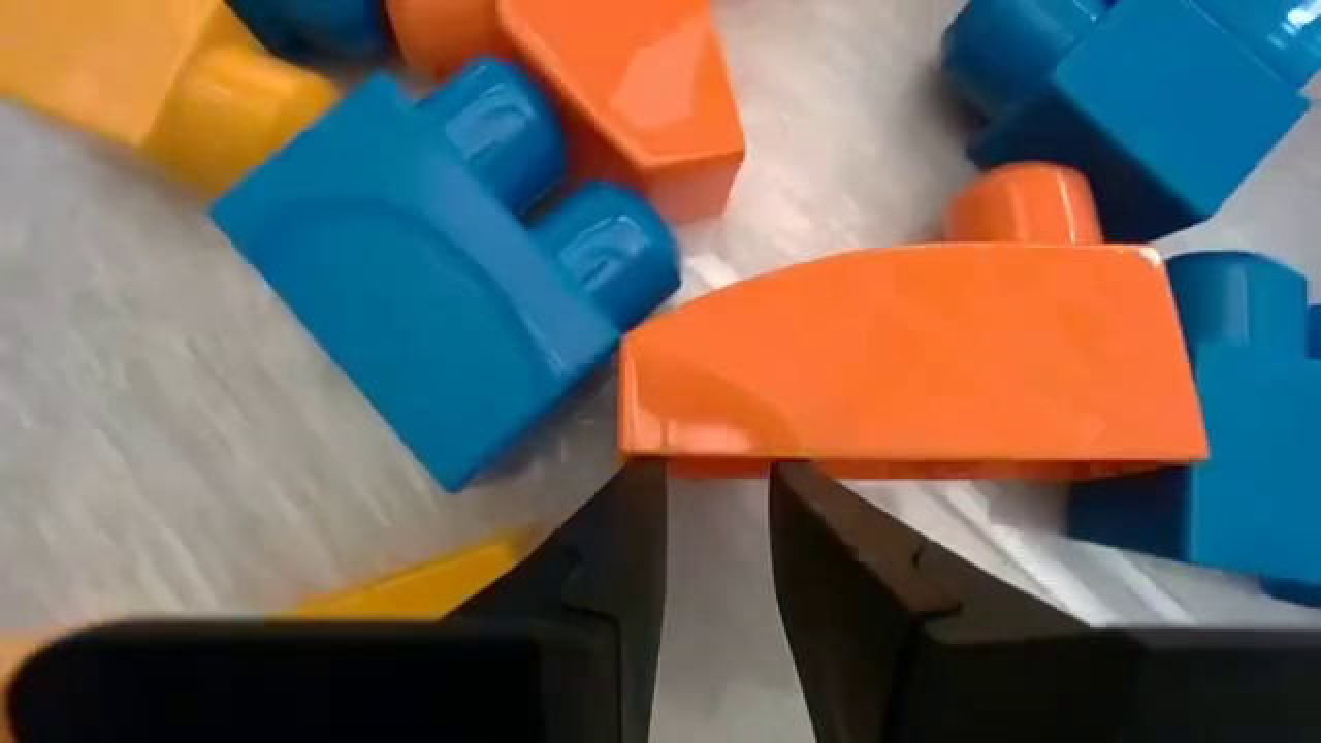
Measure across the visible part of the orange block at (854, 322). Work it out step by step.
True span: about 8.5 cm
Edge pixels: (649, 322), (1177, 322)
Span in pixels = 1177 - 649 = 528 px
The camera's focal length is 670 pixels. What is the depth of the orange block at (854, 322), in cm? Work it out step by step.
Distance from the camera = focal length * true span / span in pixels = 670 * 8.5 / 528 = 10.8 cm
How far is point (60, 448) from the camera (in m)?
0.138
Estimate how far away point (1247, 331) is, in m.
0.120
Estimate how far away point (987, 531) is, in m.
0.142
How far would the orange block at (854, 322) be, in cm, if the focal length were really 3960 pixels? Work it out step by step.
Distance from the camera = focal length * true span / span in pixels = 3960 * 8.5 / 528 = 63.8 cm
